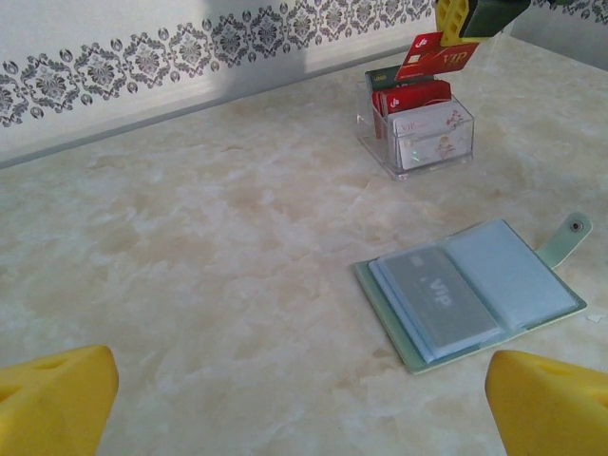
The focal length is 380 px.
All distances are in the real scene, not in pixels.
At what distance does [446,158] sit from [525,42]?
439 millimetres

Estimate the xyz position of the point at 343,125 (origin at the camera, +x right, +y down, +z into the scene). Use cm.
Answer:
(6.1, -14.1, 50.0)

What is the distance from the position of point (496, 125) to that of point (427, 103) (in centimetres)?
12.8

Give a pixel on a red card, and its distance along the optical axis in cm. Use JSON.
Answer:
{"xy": [437, 59], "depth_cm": 35.3}

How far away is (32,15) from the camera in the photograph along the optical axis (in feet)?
1.333

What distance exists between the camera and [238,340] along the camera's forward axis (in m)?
0.291

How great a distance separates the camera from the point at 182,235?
0.370m

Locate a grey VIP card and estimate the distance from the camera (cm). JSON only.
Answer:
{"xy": [442, 299], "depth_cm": 29.5}

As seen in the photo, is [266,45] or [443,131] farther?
[266,45]

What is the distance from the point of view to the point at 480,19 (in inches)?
11.88

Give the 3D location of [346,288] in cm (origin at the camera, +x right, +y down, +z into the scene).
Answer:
(4.2, 4.9, 32.2)

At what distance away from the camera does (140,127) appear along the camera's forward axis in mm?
517

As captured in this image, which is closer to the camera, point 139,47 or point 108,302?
point 108,302

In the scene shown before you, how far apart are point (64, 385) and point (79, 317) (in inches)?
10.74

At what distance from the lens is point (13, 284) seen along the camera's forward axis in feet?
1.097

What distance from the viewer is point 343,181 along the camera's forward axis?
1.373ft

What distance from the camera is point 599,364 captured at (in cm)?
26.9

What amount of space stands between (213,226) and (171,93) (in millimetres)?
264

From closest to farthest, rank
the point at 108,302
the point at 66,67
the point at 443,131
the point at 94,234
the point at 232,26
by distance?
the point at 108,302, the point at 94,234, the point at 443,131, the point at 66,67, the point at 232,26
